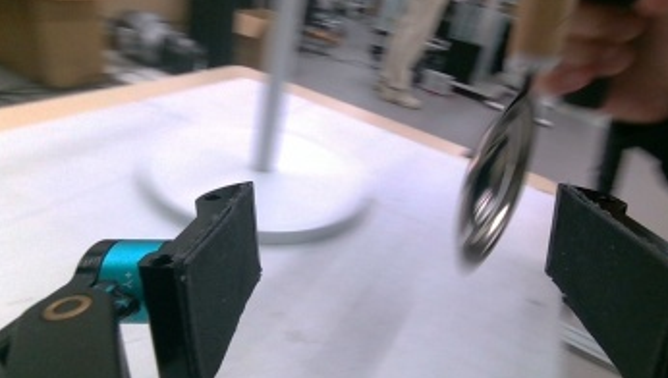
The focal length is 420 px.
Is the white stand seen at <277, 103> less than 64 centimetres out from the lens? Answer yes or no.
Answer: yes
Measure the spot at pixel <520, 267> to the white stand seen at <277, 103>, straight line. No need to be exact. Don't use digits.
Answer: twenty-six centimetres
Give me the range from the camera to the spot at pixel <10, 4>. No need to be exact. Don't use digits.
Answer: one hundred eighty-nine centimetres
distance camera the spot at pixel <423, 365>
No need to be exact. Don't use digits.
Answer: twenty-six centimetres
